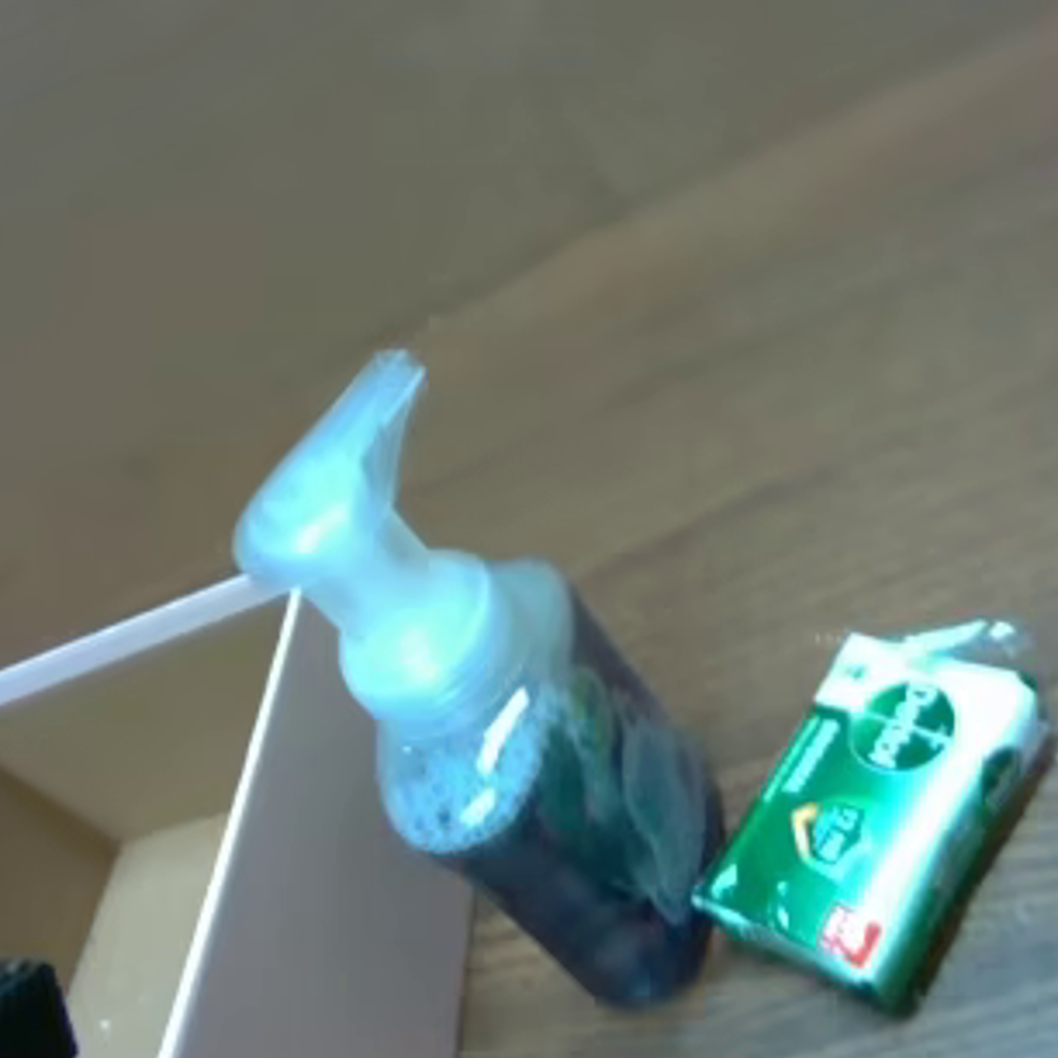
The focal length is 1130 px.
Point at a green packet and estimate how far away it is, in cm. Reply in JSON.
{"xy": [893, 831], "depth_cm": 26.8}
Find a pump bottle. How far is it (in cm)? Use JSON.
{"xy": [523, 779], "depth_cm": 24.3}
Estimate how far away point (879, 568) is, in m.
0.359
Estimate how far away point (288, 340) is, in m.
0.661
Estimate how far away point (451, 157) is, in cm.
57.6
